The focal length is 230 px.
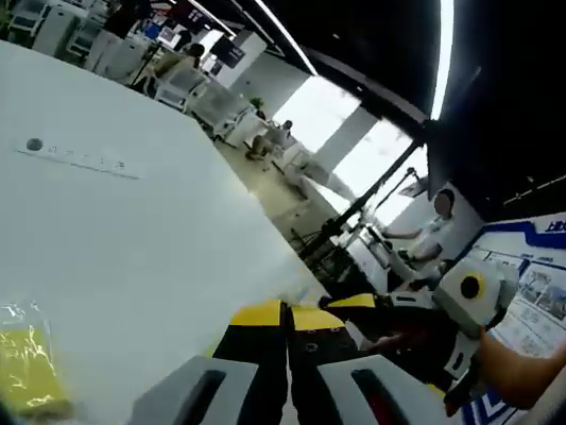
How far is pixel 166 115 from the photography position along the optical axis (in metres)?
0.77

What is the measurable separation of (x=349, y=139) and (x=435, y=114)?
249.5 centimetres

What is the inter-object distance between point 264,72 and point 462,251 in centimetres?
664.5

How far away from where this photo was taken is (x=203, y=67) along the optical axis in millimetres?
2881

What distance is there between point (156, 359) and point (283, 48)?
6.71m

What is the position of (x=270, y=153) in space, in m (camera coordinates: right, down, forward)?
(-0.252, -1.152, 4.306)

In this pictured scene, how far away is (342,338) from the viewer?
0.227 ft

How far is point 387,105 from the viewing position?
4.04 m

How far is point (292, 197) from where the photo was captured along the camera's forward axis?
4.53 metres

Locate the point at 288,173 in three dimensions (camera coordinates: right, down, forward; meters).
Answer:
(0.115, -0.844, 4.863)

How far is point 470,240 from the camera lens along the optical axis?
127.43 inches

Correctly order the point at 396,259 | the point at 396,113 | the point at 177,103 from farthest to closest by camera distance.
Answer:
the point at 396,113 > the point at 177,103 > the point at 396,259

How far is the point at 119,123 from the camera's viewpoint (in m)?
0.47

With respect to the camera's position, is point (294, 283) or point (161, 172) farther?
point (294, 283)

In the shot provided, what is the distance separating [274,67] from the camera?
5.45m

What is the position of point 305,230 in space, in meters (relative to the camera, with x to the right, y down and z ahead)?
(0.340, 0.269, 3.430)

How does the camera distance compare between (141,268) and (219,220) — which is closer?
(141,268)

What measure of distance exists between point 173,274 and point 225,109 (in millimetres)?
2849

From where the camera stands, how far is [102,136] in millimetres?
378

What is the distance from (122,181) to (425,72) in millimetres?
3485

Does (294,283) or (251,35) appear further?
(251,35)

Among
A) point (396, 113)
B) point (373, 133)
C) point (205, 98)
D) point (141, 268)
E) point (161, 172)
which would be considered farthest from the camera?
point (373, 133)

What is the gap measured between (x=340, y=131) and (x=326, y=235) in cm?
446.7
